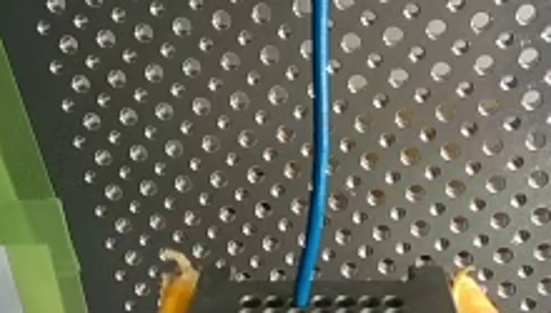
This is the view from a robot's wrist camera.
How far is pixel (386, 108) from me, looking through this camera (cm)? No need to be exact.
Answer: 37 cm
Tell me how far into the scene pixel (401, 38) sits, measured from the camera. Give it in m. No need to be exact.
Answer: 0.36 m
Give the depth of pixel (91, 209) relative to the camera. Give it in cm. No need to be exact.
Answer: 42 cm
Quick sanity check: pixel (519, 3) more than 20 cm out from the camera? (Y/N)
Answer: Y
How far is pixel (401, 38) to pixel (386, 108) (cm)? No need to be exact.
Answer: 3 cm
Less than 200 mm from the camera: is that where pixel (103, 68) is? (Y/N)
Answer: N
